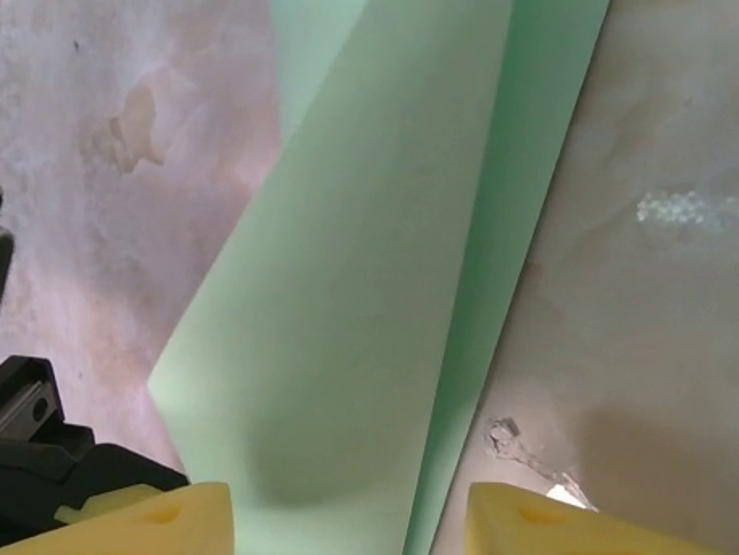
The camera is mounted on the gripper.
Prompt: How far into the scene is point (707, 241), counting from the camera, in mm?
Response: approximately 80 millimetres

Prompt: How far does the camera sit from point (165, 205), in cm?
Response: approximately 19.3 centimetres

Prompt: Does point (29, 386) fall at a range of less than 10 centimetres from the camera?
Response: no

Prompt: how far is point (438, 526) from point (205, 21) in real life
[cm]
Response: approximately 13.5 centimetres

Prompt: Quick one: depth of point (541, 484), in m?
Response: approximately 0.102 metres

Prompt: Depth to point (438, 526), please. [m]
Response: approximately 0.120 metres

